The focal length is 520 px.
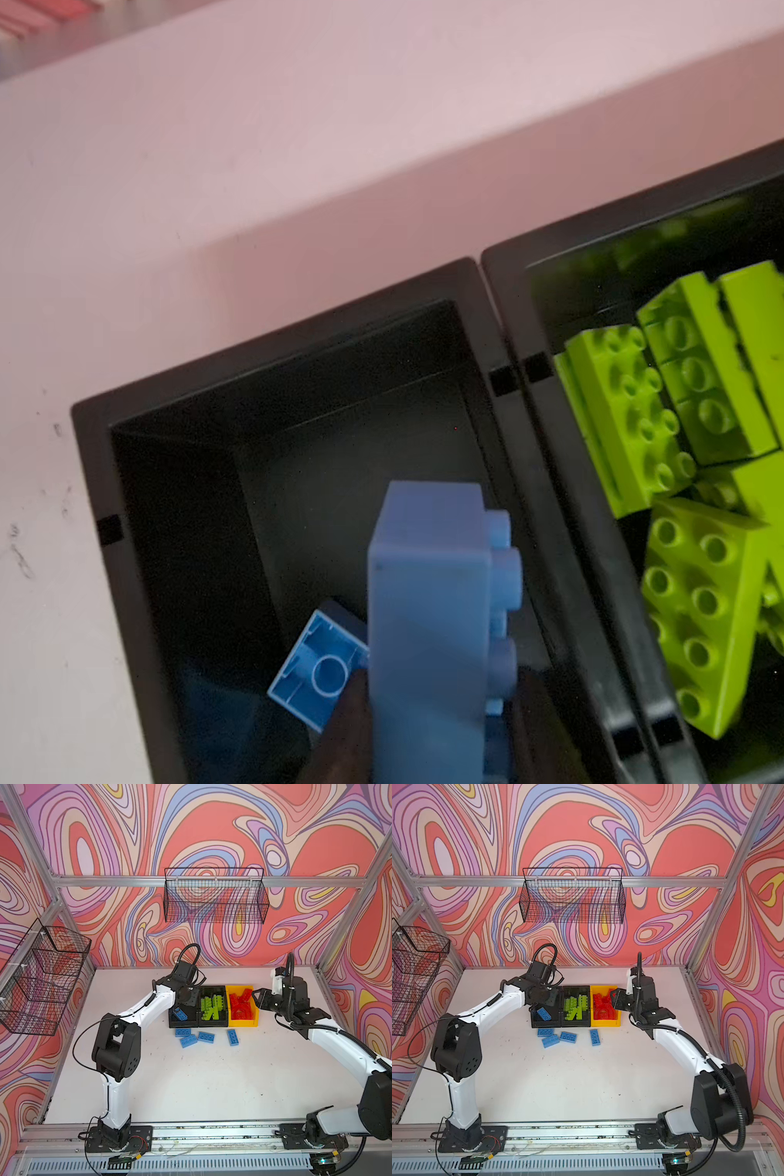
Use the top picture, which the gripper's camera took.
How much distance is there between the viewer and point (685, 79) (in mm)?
228

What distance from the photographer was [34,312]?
0.823ft

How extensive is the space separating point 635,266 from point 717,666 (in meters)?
0.124

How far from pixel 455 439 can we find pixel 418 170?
0.115 meters

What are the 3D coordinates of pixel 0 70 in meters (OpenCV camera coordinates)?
(-0.201, -0.155, 0.292)

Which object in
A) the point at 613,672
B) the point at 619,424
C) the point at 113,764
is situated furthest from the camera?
the point at 113,764

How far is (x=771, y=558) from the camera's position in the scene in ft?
0.528

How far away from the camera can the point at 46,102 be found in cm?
26.8

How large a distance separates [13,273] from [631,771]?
0.300 m

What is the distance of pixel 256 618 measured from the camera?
0.196 m

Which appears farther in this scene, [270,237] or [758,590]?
[270,237]

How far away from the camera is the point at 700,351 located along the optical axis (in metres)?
0.184

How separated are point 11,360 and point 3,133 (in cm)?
10.5

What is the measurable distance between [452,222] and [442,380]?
0.223 ft

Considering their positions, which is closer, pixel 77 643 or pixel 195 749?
pixel 195 749

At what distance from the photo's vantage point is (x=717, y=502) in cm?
17.2

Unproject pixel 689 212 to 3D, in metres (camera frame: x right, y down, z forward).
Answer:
(0.083, -0.047, 0.139)

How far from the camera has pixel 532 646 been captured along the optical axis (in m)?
0.196

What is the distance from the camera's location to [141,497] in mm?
154

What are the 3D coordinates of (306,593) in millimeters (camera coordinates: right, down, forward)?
(-33, 76, 211)

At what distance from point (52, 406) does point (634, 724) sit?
0.824 feet

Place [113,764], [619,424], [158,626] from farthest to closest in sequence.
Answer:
1. [113,764]
2. [619,424]
3. [158,626]
